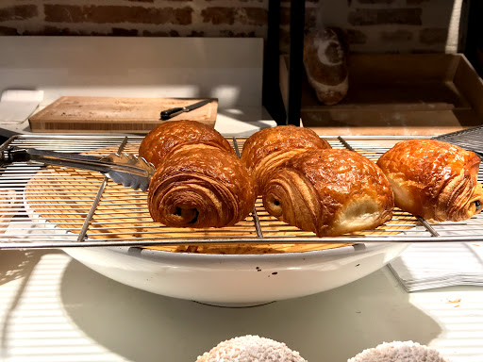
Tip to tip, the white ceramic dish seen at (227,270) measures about 39.3 centimeters.
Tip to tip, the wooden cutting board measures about 34.3 centimeters.
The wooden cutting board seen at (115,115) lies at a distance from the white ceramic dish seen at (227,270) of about 65.7 centimeters.
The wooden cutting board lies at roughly 136.8 centimeters from the camera.
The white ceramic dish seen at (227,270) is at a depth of 78.7 centimeters.
